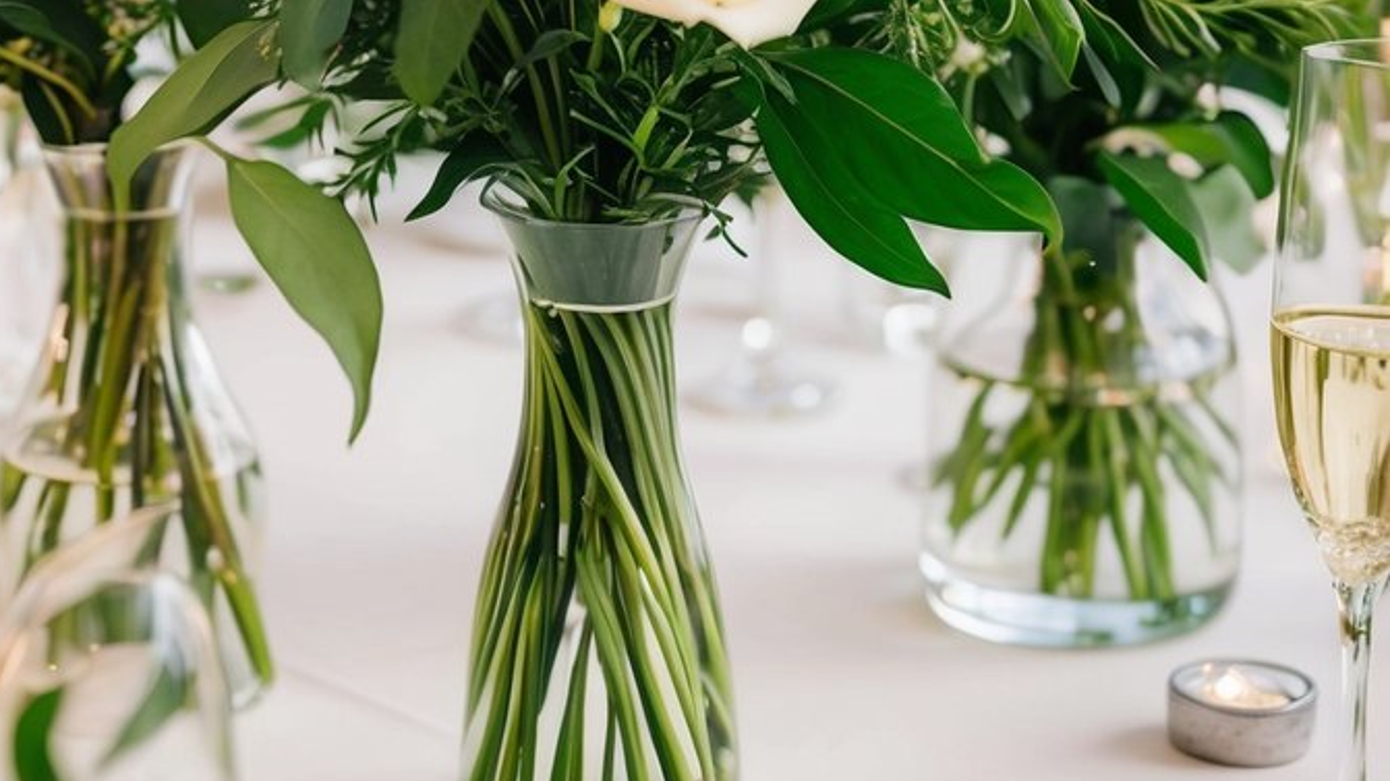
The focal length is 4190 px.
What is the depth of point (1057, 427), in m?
1.16
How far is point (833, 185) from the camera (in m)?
0.97
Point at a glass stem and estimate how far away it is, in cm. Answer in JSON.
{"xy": [1355, 738], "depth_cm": 98.5}
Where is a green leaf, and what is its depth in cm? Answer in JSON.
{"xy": [908, 146], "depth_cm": 97.0}
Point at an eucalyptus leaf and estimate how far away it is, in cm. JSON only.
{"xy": [313, 264], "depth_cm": 100.9}
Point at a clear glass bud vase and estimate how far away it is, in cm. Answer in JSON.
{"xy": [597, 581], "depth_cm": 100.1}
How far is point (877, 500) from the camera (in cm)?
127.1
